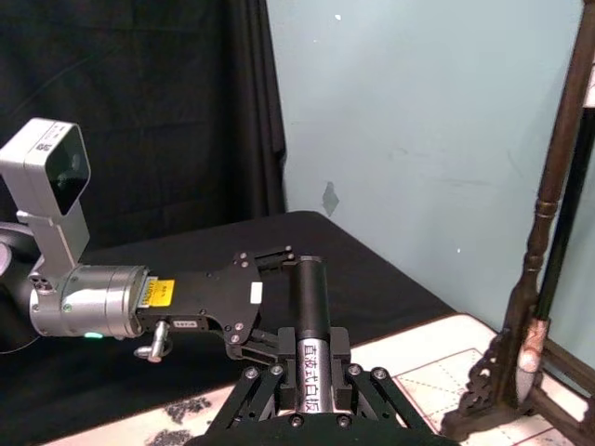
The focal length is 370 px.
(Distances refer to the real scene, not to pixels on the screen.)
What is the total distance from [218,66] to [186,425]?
75.8 cm

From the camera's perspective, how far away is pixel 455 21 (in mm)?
408

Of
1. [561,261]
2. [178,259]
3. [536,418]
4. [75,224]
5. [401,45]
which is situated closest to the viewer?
[561,261]

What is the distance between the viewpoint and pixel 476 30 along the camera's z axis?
387mm

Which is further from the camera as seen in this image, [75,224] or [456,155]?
[456,155]

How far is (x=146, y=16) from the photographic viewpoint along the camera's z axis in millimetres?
744

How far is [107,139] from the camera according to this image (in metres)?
0.771

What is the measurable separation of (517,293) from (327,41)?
1.804 feet

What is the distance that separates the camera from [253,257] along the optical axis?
1.070 ft

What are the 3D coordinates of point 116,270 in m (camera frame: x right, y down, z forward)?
(-0.145, 0.039, 0.296)

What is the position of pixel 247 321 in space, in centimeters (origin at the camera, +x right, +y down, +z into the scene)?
(-3.7, 7.6, 28.3)

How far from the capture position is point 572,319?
347mm

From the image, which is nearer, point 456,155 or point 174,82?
point 456,155

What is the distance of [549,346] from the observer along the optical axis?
0.259 meters

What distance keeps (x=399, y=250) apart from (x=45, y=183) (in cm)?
49.8

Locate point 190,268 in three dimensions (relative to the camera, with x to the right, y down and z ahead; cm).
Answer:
(-17.8, 7.8, 62.0)

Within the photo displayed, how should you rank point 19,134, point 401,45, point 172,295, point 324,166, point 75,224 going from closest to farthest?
point 19,134 → point 75,224 → point 172,295 → point 401,45 → point 324,166

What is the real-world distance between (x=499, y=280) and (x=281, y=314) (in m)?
0.269

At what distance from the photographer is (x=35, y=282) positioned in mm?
265

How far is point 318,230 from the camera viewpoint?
73.1 cm

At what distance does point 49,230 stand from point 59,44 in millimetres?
643

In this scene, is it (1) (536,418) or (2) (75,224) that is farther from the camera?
(1) (536,418)

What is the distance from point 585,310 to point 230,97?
2.607 feet
